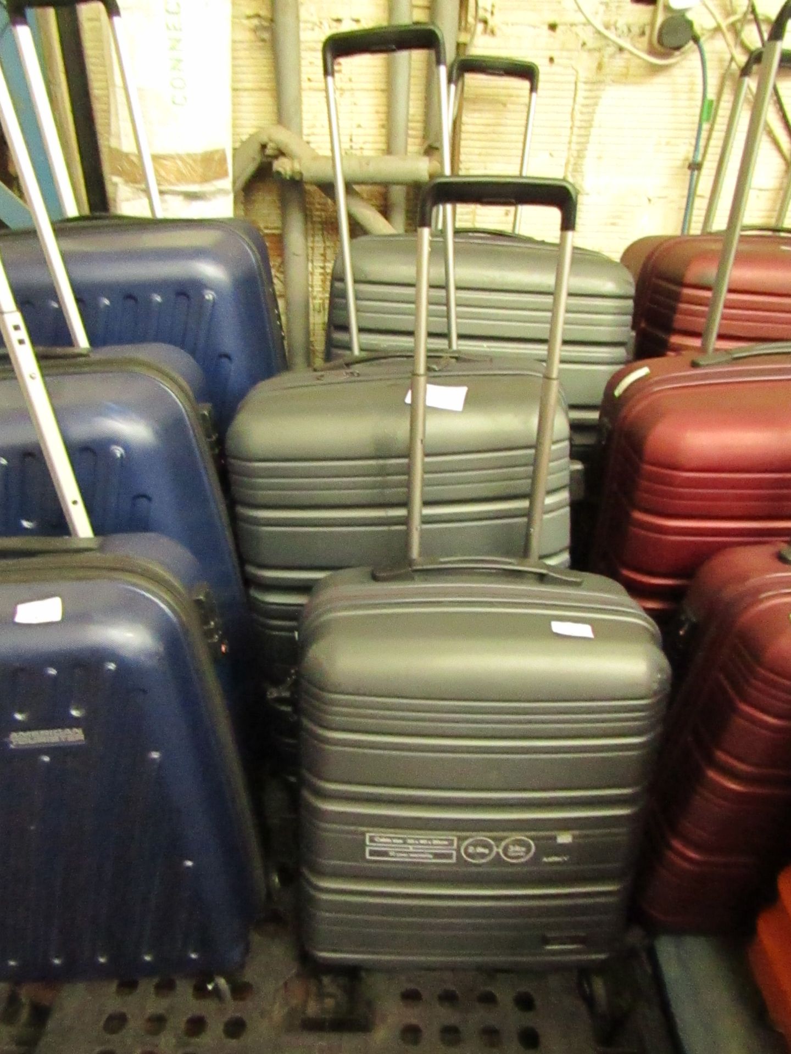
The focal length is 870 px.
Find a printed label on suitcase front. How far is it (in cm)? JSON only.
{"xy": [464, 848], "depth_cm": 95.7}
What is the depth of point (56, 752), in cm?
86.1
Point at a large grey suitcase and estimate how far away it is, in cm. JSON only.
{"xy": [473, 732], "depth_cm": 90.3}
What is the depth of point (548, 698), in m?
0.884
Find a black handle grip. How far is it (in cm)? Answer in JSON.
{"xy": [500, 196], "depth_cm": 85.3}
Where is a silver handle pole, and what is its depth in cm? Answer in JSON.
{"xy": [419, 404], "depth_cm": 91.5}
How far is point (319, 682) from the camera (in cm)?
88.4
